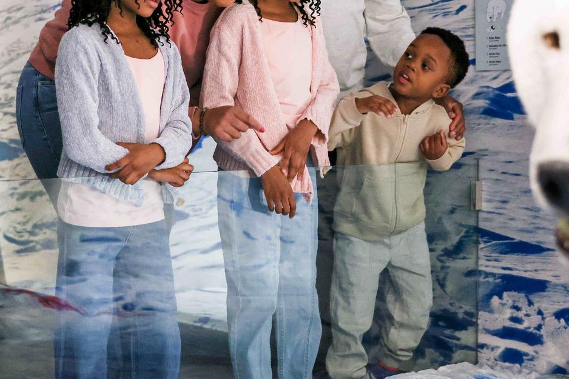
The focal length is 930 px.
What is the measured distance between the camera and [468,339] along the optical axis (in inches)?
109

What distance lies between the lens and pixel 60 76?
6.35 ft

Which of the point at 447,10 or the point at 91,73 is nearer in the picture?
the point at 91,73

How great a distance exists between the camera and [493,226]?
277 cm

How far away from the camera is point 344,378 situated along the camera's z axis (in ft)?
7.84

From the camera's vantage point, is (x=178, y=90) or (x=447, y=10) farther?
(x=447, y=10)

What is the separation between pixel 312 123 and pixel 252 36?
10.5 inches

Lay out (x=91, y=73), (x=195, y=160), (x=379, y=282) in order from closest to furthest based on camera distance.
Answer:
(x=91, y=73) < (x=379, y=282) < (x=195, y=160)

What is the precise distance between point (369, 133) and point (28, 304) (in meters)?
1.19

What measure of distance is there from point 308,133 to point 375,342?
603mm

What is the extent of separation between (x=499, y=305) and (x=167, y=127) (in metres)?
1.25

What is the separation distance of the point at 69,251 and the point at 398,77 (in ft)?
4.06

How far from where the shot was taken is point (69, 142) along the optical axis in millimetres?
1916

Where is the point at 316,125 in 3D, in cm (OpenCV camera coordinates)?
(8, -16, 235)

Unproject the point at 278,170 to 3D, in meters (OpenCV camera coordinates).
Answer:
(-0.01, -0.05, 2.21)

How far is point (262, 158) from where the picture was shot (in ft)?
7.21

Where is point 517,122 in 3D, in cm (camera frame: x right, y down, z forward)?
(69, -20, 275)

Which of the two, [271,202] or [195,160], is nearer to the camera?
[271,202]

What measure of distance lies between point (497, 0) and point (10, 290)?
1.69 meters

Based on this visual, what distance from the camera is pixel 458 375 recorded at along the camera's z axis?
264 centimetres

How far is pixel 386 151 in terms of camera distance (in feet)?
8.75

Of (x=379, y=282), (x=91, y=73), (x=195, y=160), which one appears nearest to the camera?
(x=91, y=73)

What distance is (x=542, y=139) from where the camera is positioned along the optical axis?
553 mm
